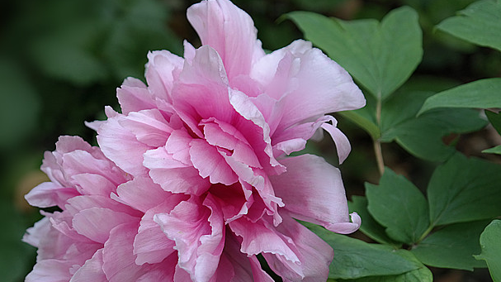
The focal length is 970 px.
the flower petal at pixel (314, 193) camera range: 42.1 cm.
